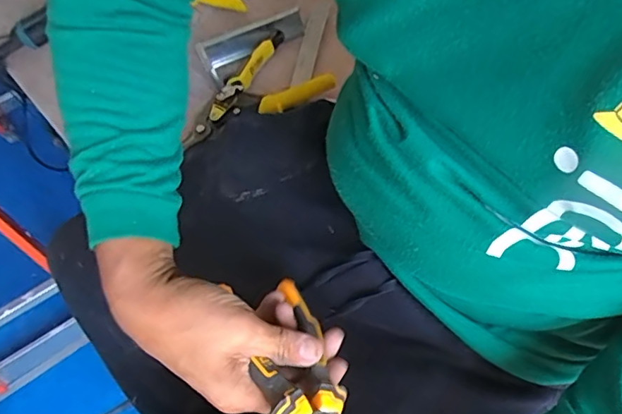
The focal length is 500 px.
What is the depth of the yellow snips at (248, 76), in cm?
70.1
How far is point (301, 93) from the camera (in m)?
0.69
